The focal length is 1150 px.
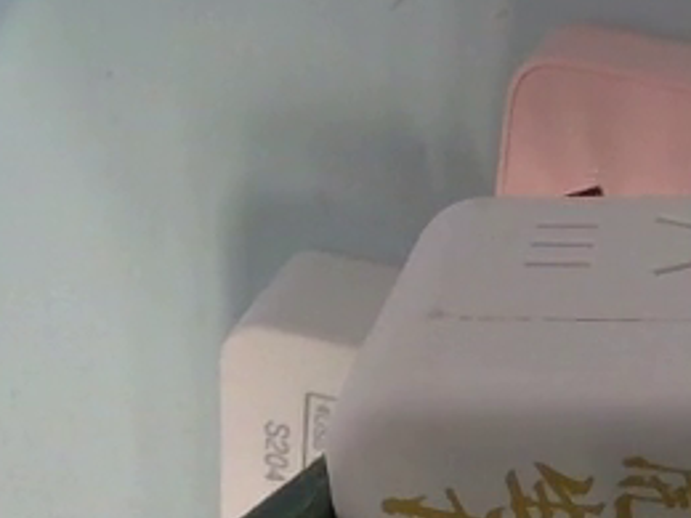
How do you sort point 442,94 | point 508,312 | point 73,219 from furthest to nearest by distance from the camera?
point 73,219, point 442,94, point 508,312

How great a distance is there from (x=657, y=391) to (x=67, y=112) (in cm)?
17.7

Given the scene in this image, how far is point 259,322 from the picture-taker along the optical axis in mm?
224

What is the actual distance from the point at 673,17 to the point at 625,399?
11.8 cm

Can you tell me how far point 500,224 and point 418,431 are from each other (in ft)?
0.147

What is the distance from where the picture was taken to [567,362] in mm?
106

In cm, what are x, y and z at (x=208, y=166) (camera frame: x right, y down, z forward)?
(-2.6, -1.8, 24.6)

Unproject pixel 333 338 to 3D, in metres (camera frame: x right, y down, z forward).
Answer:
(-0.001, 0.015, 0.219)

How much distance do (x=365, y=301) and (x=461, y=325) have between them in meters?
0.114

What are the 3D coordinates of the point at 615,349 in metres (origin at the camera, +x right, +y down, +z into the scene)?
(0.026, 0.009, 0.108)

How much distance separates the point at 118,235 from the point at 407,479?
166mm

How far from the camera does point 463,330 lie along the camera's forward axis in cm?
11.5

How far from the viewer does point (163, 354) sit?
274mm

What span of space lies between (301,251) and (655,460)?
154 mm

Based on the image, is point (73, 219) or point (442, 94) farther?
point (73, 219)

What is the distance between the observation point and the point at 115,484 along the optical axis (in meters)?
0.298

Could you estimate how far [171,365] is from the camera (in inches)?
10.81

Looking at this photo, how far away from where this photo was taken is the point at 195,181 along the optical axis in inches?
9.82

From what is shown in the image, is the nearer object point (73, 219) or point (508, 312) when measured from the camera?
point (508, 312)

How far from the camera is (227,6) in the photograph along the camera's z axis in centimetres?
22.9

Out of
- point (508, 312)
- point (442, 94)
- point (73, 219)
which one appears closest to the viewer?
point (508, 312)

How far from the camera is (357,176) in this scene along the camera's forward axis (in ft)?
0.774
